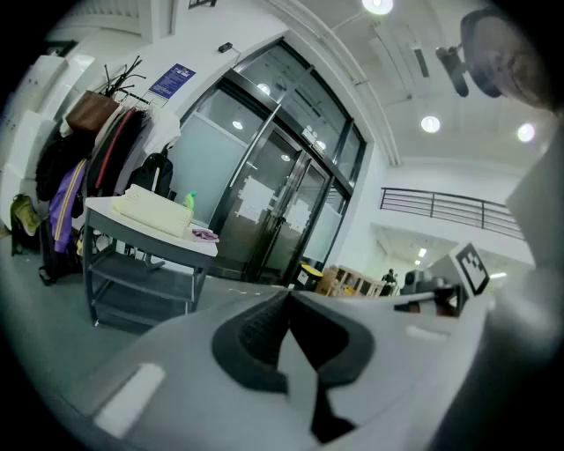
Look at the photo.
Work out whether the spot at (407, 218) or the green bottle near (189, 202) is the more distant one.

The spot at (407, 218)

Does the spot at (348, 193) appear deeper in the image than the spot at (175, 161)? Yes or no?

Yes

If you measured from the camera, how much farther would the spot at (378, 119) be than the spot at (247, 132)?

3.3 feet

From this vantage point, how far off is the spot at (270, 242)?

7.1 feet

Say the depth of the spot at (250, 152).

5.4 feet

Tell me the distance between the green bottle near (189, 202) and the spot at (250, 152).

4.1 feet

